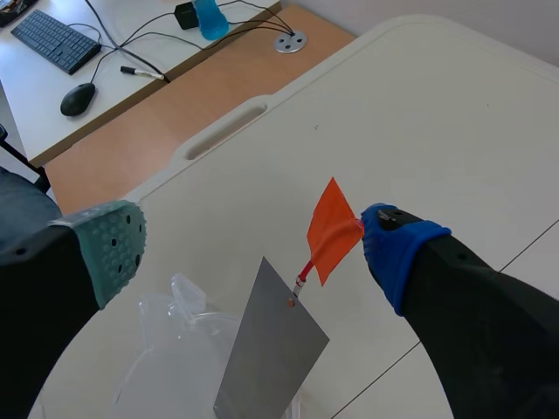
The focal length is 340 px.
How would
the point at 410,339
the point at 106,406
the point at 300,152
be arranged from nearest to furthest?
the point at 410,339, the point at 106,406, the point at 300,152

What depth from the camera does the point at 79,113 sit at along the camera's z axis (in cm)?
78.0

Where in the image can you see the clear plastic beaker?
[165, 349]

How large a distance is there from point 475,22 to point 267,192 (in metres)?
0.417

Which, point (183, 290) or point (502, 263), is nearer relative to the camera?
point (502, 263)

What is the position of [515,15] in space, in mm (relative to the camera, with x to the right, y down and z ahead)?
(296, -246, 431)

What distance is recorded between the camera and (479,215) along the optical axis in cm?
25.8

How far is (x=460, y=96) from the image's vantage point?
1.035 ft

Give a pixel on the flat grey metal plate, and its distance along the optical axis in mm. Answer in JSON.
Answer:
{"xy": [270, 349], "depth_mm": 145}

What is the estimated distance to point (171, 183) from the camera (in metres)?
0.338

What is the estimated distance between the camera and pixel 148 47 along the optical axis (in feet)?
2.804

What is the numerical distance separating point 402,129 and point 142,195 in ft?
0.839

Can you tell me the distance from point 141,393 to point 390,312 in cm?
19.1

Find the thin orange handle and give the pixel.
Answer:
(333, 231)

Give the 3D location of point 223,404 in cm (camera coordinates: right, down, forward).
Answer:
(-3.7, 11.9, 20.5)

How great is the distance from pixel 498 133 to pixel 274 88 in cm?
49.2

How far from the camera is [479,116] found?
300mm

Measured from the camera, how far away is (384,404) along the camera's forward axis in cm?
21.4

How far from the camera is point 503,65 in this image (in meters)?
0.322

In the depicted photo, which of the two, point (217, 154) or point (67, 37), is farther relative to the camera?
point (67, 37)
